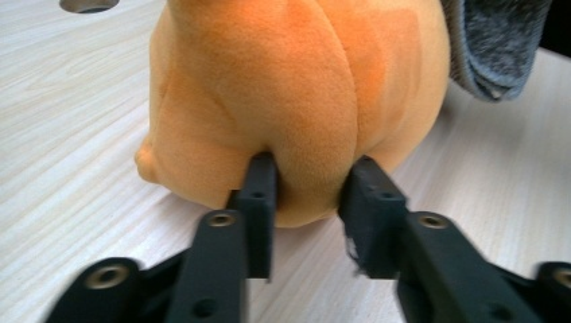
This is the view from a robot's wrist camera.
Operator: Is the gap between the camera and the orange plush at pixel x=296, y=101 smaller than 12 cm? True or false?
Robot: True
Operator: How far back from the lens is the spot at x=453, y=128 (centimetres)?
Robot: 20.9 cm
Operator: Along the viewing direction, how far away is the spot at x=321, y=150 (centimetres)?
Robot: 8.3 cm
